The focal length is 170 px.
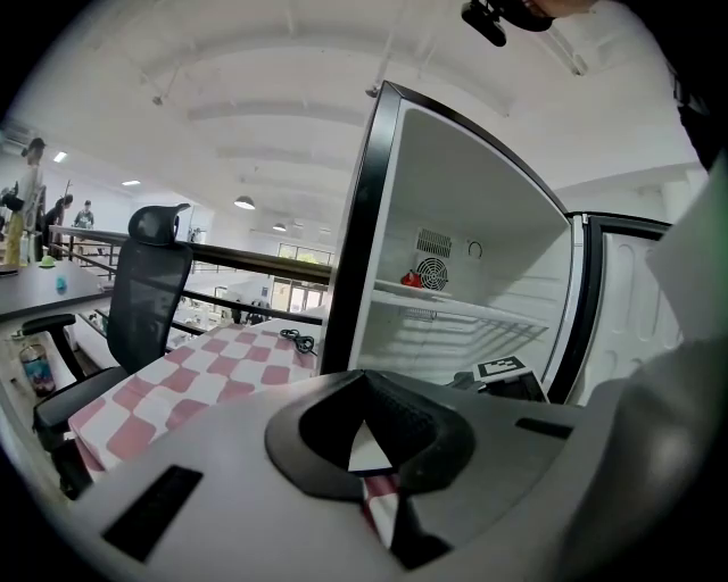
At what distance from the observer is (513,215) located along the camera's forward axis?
0.230m

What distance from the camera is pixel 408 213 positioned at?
32.5cm

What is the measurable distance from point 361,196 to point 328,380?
4.76 inches

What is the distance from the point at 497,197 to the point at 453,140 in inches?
5.06

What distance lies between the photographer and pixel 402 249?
1.090 feet

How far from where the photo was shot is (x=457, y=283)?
1.199 feet

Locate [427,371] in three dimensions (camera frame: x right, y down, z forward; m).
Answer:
(0.152, 0.199, 0.377)

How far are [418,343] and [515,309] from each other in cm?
22.6

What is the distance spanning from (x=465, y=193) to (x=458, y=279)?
20.0 cm

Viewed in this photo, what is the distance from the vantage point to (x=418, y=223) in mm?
333

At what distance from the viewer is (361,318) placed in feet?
0.406

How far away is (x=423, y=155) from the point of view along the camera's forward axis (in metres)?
0.169

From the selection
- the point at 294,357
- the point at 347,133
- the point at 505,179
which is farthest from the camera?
the point at 347,133

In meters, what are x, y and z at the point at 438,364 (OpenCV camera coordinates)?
(0.183, 0.186, 0.382)

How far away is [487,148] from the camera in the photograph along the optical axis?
131mm

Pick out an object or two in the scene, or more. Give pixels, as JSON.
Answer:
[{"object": "black cable", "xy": [298, 339]}, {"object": "wire shelf", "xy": [455, 321]}]

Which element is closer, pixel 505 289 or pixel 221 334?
pixel 505 289

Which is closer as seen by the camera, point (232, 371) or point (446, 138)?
point (446, 138)
